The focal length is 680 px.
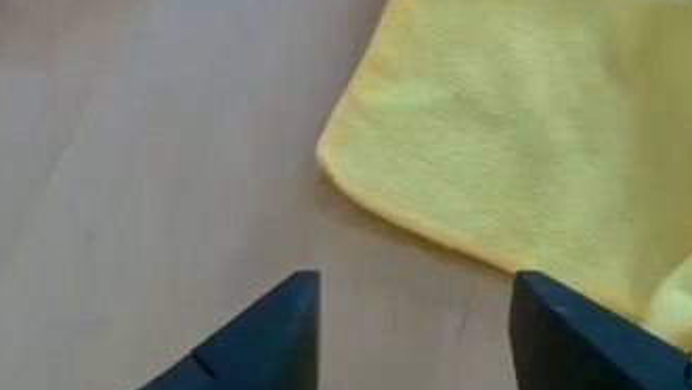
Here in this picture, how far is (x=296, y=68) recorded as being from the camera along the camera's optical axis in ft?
0.87

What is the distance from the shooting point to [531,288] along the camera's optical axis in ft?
0.32

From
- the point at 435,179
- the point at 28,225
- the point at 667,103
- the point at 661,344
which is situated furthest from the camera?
the point at 667,103

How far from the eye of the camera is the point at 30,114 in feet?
0.79

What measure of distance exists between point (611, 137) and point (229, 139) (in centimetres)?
15.5

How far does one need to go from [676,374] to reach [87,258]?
0.19m

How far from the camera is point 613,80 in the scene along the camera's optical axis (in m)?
0.29

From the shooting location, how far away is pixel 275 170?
0.25 m

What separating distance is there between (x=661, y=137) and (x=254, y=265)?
0.18 metres

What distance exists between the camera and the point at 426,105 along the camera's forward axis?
26.8 centimetres

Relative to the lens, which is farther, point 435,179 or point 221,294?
point 435,179

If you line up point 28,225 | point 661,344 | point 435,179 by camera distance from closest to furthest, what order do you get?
point 661,344
point 28,225
point 435,179

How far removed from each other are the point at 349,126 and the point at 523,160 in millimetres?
70

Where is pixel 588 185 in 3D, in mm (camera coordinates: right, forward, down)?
(96, 268, -4)

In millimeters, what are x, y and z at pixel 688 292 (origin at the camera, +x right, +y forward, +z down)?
(116, 226, 33)

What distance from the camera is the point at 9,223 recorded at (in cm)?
22.4

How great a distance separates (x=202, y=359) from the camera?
75mm

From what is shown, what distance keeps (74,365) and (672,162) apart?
0.24 metres

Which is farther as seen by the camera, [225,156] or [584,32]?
[584,32]

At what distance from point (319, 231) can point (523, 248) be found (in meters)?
0.08

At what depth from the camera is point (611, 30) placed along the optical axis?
0.970 feet

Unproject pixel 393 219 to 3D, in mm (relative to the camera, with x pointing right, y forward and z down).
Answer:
(17, 247, 9)
